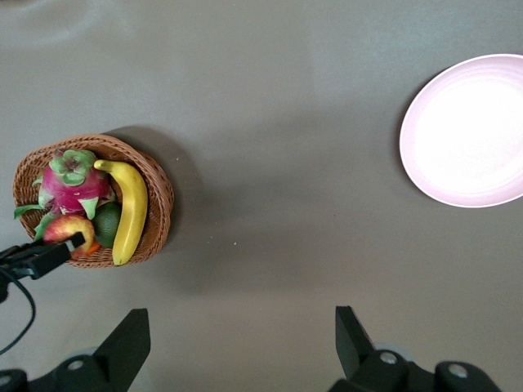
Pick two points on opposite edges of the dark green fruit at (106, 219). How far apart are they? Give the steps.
Actual span ≈ 8.0 cm
Endpoints: (99, 243), (112, 201)
Span in pixels = √((112 - 99)² + (243 - 201)²) = 44 px
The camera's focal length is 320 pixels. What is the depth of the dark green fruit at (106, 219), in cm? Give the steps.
Distance from the camera = focal length · actual span / span in pixels = 320 · 8.0 / 44 = 58.2 cm
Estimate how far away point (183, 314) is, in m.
0.679
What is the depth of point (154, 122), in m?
0.549
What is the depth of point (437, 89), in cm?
41.2
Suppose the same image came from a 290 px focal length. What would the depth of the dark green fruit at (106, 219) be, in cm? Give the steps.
Distance from the camera = focal length · actual span / span in pixels = 290 · 8.0 / 44 = 52.7 cm
